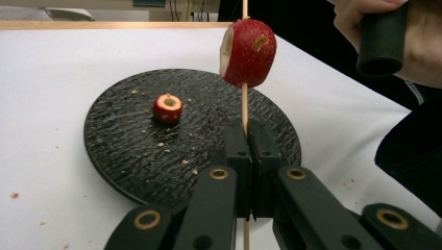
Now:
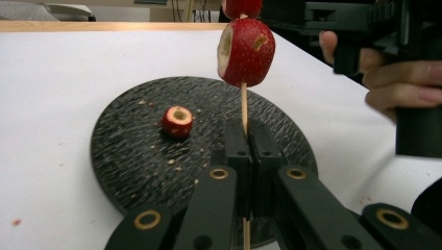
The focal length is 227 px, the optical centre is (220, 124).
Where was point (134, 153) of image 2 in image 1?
[126, 136]
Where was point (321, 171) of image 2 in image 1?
[304, 156]
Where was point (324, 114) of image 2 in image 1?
[314, 104]
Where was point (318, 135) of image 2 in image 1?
[306, 124]
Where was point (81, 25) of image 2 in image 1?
[79, 24]
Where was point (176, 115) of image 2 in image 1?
[166, 102]
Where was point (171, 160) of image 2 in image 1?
[161, 143]
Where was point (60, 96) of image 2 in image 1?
[58, 87]
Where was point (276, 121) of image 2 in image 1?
[264, 109]
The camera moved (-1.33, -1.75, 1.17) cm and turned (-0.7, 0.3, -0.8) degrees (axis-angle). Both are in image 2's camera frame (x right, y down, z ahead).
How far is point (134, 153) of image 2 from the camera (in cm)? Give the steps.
In image 1: (126, 136)
Lens distortion: small
Corrected for the turn = (126, 136) rotated by (0.7, -0.3, 0.8) degrees = (125, 132)
Disparity in y = 132 - 153 = -21 px
Pixels from centre = 132 - 124 = 8 px
Depth = (focal length × move down - pixels from centre × move ahead) / disparity = (227 × (-1.75) - 8 × 1.17) / (-21) = (-397.25 - 9.36) / (-21) = -406.61 / (-21) = 19.4 cm
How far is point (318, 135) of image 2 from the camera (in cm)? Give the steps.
In image 1: (306, 124)
Lens distortion: small
Corrected for the turn = (306, 124) rotated by (0.7, -0.3, 0.8) degrees = (305, 122)
Disparity in x = 305 - 318 = -13 px
Pixels from centre = 305 - 220 = 85 px
Depth = (focal length × move right - pixels from centre × move ahead) / disparity = (227 × (-1.33) - 85 × 1.17) / (-13) = (-301.91 - 99.45) / (-13) = -401.36 / (-13) = 30.9 cm
